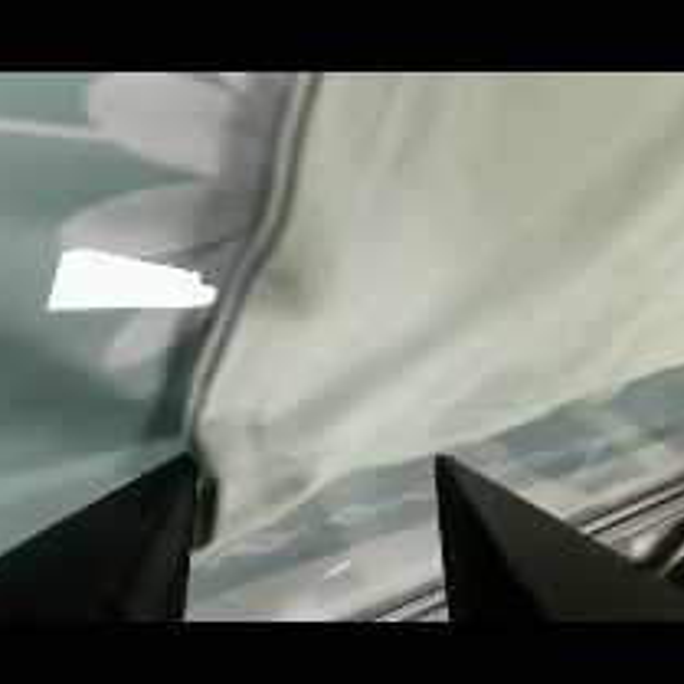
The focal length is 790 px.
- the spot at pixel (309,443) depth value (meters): 0.21
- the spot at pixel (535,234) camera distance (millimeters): 205
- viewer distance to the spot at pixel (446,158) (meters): 0.17
